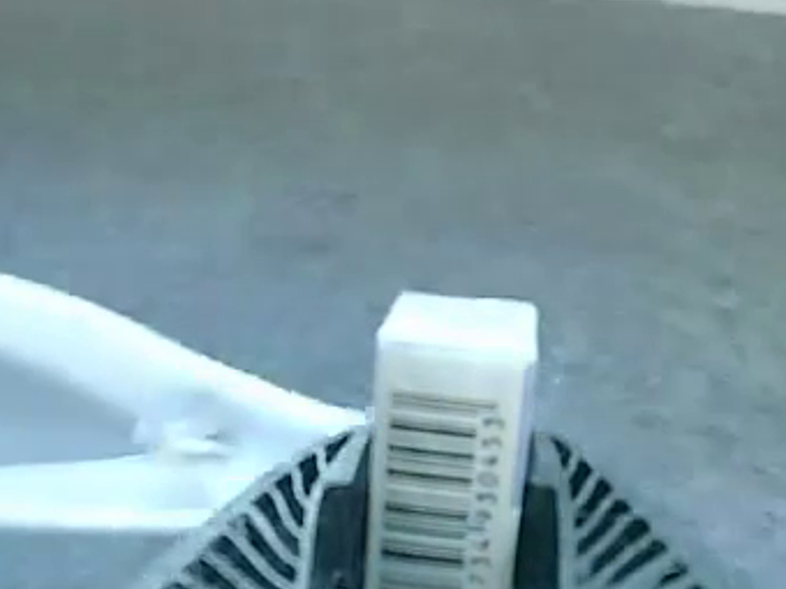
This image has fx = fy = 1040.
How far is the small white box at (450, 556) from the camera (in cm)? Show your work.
Physical size ≈ 1.7 cm
Edges: (366, 551), (514, 561)
Apparent size = √((514 - 366)² + (561 - 551)²) = 148 px
Depth = focal length · physical size / apparent size = 1040 · 1.7 / 148 = 11.9 cm
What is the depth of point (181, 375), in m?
0.178
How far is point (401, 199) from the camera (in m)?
0.440
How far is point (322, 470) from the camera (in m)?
0.120
